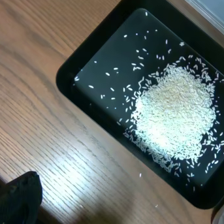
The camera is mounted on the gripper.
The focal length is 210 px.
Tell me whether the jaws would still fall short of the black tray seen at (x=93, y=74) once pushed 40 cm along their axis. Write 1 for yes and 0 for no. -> 0
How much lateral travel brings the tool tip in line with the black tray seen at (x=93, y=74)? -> Left: 5.9 cm.
